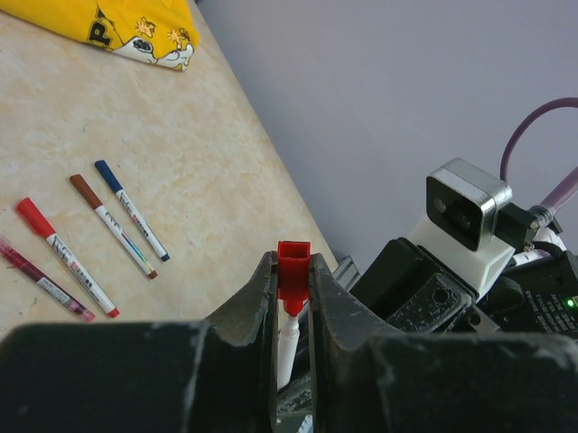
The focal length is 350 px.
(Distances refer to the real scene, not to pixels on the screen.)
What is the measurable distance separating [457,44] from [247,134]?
0.426 m

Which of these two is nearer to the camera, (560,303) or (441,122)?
(560,303)

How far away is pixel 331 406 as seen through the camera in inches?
2.57

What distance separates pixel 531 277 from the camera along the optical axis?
0.773 feet

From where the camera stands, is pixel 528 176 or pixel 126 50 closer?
pixel 126 50

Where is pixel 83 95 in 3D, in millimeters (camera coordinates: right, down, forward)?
(-265, -154, 441)

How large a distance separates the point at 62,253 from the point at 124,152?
168 millimetres

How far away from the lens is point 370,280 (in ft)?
0.719

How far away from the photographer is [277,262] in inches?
5.17

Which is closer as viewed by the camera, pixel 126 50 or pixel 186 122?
pixel 126 50

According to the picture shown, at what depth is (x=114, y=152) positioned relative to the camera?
1.450 ft

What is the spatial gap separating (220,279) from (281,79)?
1.652ft

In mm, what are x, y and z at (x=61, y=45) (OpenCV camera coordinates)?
(-297, -220, 447)

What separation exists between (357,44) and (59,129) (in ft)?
1.847

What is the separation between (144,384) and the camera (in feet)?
0.101

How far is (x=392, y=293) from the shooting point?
0.706 feet

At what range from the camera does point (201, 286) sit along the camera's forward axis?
0.461m
